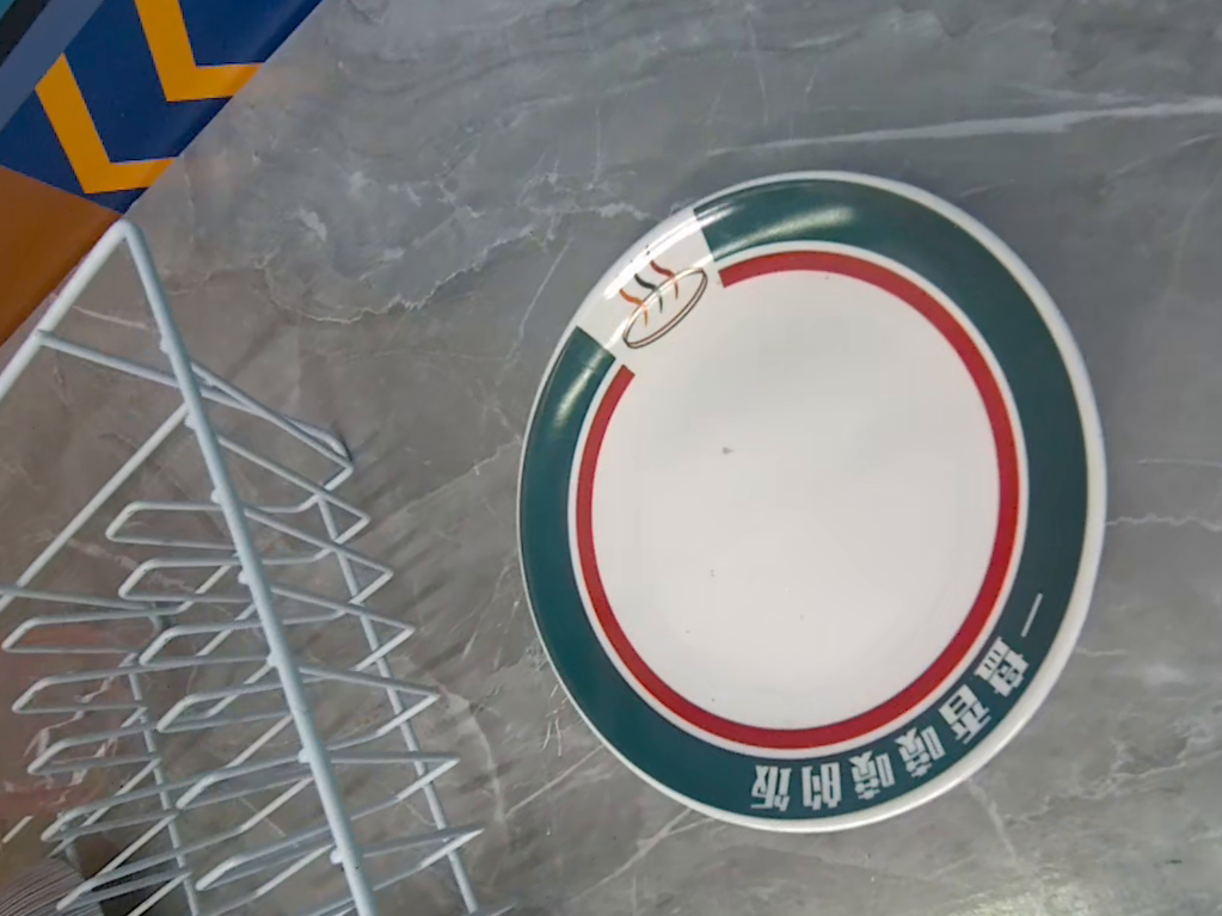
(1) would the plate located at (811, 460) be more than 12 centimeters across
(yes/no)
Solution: Yes.
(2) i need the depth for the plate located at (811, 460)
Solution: 25.2 centimeters.
